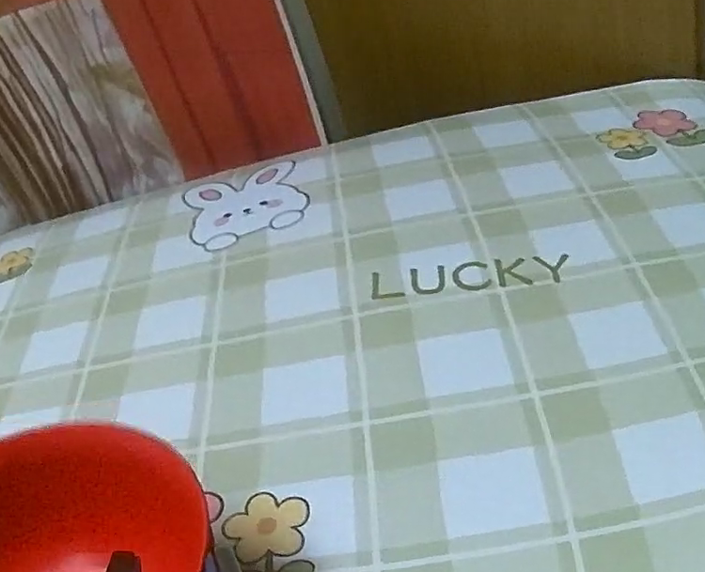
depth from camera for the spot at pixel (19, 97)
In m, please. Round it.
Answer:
It's about 0.47 metres away.
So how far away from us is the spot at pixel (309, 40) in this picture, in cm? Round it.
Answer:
About 49 centimetres from the camera.
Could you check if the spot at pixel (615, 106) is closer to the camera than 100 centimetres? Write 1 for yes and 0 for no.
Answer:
1
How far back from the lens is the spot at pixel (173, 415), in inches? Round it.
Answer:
It's roughly 12 inches from the lens.
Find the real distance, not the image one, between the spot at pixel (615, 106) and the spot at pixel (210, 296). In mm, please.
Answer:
My estimate is 292 millimetres.
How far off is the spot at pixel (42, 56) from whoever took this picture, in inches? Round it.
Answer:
About 17 inches from the camera.
